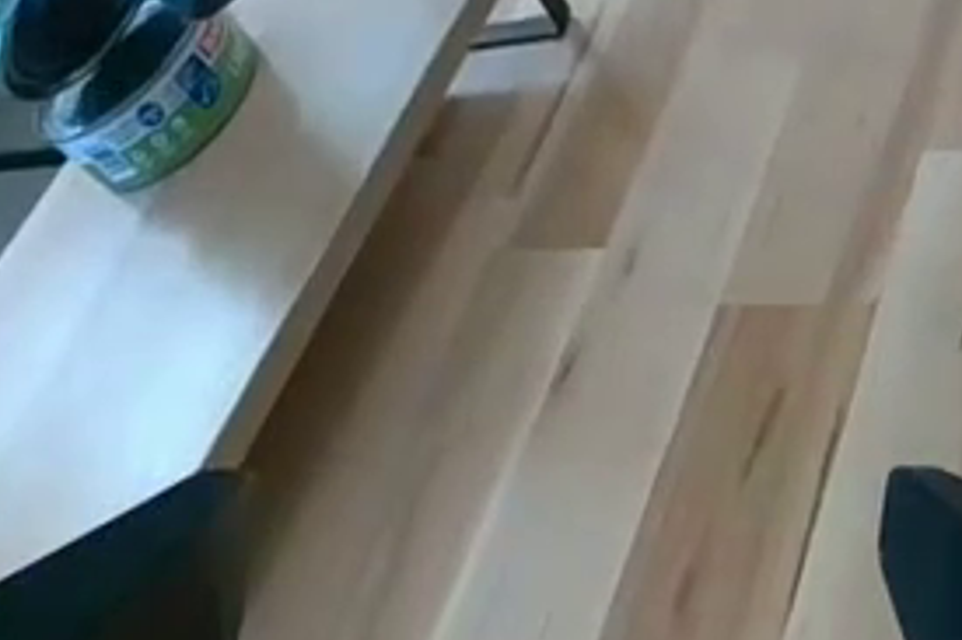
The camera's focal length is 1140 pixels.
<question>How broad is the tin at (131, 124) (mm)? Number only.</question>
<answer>47</answer>
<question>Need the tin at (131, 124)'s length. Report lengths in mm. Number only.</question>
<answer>76</answer>
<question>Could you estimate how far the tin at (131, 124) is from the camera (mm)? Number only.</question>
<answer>410</answer>
